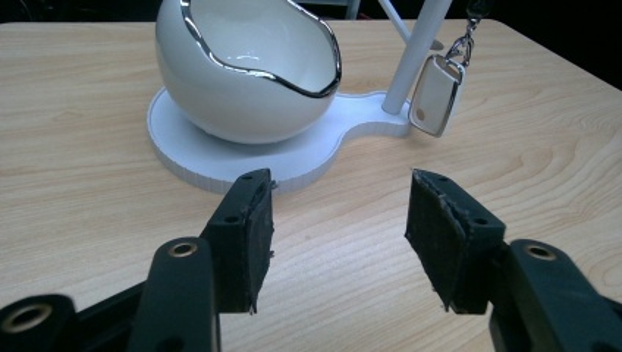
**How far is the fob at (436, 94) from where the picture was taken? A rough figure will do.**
285 mm

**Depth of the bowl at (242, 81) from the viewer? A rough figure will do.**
187 mm

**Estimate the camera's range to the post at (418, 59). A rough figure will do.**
282 mm

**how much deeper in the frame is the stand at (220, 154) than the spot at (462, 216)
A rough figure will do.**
170 mm

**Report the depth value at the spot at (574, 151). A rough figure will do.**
357 mm

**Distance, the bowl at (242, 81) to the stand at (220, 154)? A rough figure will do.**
76 mm

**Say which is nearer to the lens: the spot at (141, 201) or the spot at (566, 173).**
the spot at (141, 201)

